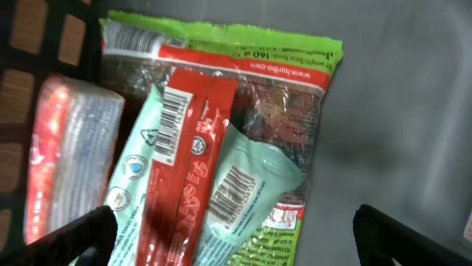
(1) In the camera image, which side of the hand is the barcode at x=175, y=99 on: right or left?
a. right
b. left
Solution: b.
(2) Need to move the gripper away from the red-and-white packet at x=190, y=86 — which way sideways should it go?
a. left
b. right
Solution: b.
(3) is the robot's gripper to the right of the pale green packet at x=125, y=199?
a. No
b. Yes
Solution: b.
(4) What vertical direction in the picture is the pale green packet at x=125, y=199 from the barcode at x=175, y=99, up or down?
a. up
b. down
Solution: b.
